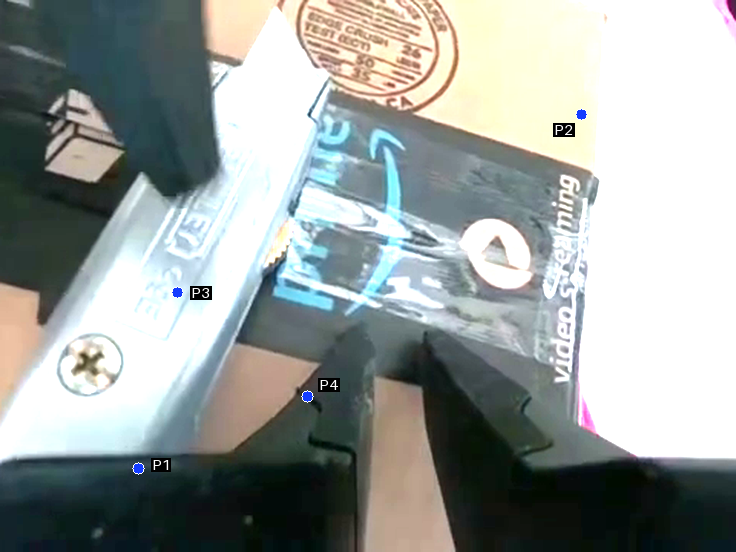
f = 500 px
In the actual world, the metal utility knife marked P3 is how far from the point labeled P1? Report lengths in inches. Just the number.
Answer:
2.2
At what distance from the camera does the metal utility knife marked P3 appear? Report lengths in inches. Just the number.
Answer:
3.4
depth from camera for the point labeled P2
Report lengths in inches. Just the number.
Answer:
5.6
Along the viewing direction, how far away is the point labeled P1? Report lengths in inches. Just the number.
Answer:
1.4
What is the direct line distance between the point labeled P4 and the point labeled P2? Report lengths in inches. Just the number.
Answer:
4.5
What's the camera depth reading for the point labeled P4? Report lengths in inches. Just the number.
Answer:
3.0
